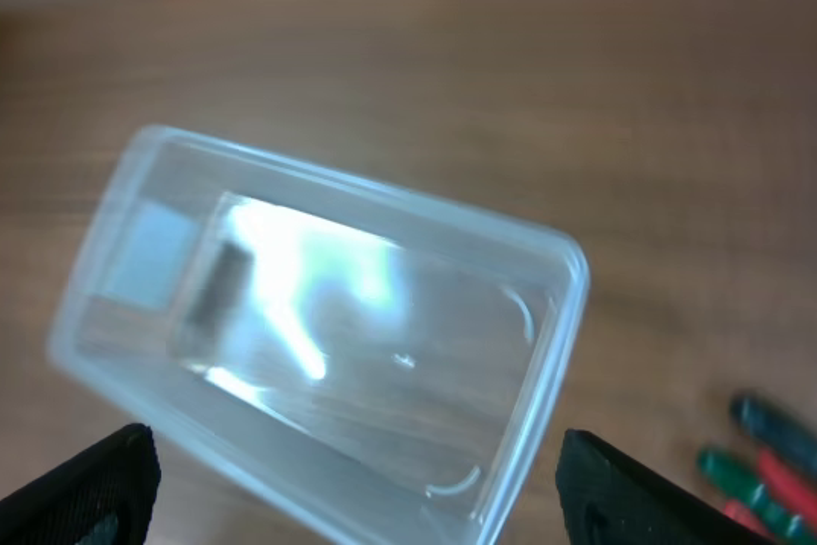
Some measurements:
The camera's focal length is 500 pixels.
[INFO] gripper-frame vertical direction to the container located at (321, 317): down
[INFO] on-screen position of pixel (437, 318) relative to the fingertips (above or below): above
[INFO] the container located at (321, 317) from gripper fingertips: 11.5 inches
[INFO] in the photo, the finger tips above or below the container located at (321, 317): below
